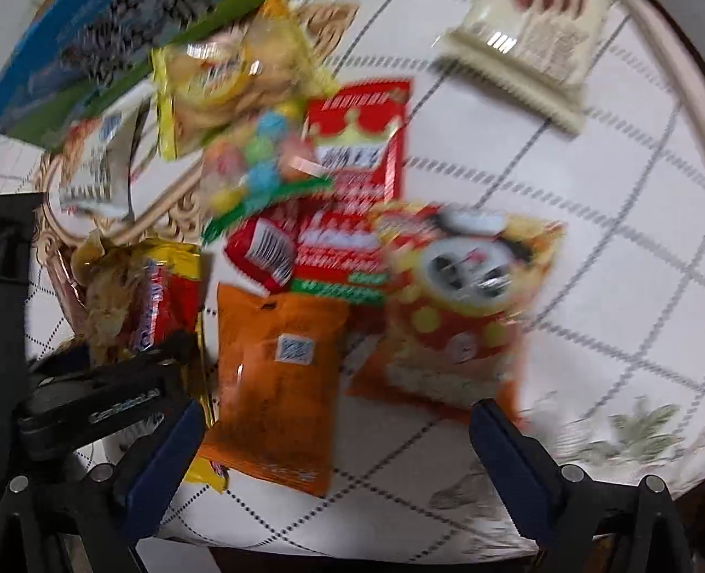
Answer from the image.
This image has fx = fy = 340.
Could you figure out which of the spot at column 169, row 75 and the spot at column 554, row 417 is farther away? The spot at column 169, row 75.
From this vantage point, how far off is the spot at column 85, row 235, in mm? 234 mm.
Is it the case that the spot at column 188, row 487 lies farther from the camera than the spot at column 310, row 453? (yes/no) Yes.
